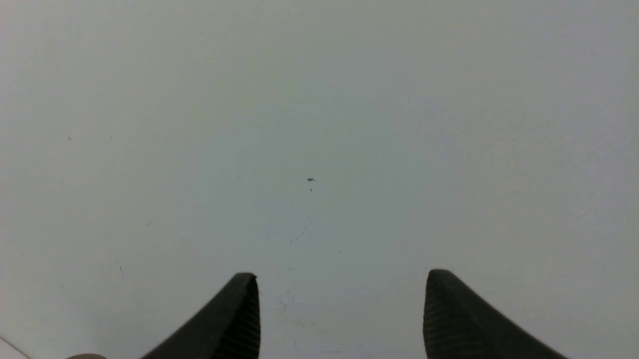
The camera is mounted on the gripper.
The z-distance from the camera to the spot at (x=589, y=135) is 24 cm.
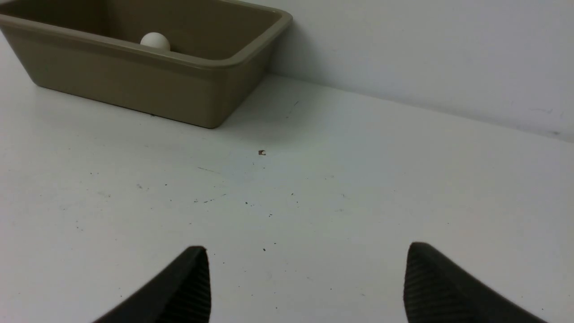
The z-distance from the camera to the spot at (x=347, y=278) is 31 cm.
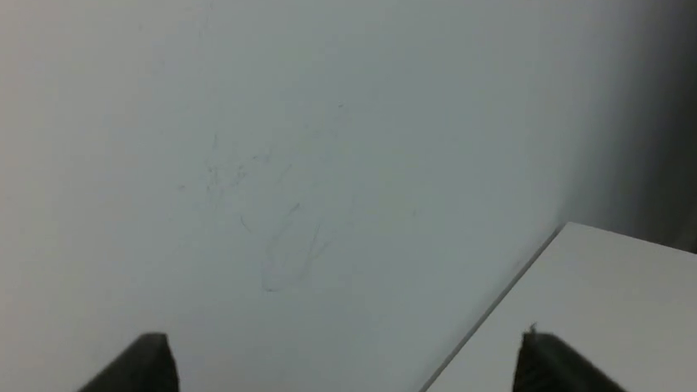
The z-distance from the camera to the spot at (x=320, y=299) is 44 cm.
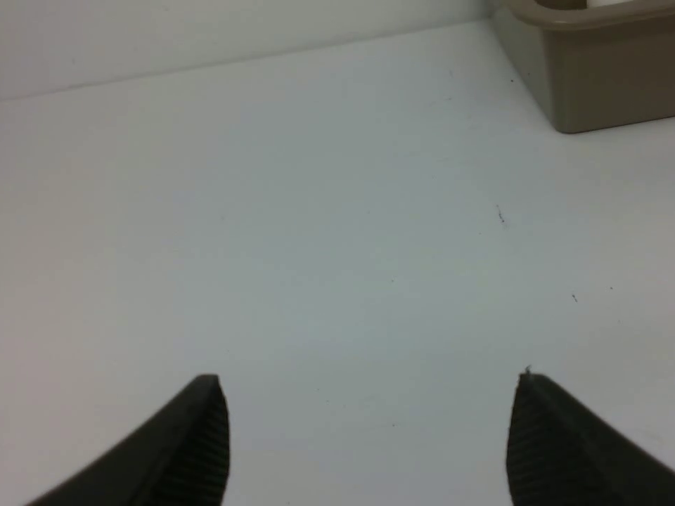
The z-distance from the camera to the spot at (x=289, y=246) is 37 cm.
